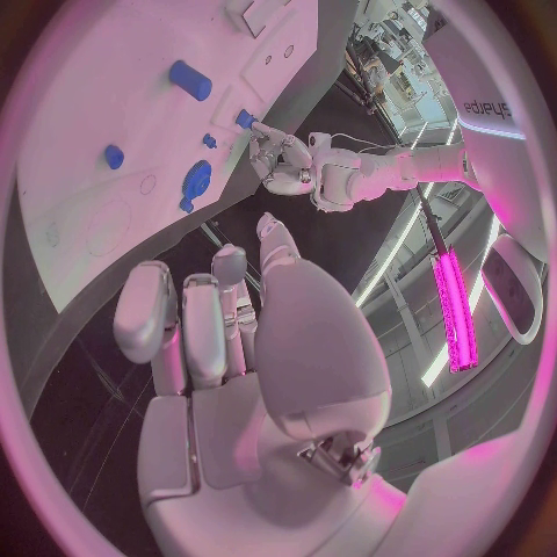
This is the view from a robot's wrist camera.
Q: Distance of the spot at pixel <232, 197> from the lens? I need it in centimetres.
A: 51 centimetres
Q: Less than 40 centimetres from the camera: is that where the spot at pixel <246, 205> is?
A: No
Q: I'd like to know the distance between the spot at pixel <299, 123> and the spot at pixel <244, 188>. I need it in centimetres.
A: 38 centimetres
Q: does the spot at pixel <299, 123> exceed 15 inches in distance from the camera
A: Yes
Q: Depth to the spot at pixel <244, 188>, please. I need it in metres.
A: 0.56 metres
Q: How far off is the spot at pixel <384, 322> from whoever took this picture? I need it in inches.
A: 95 inches
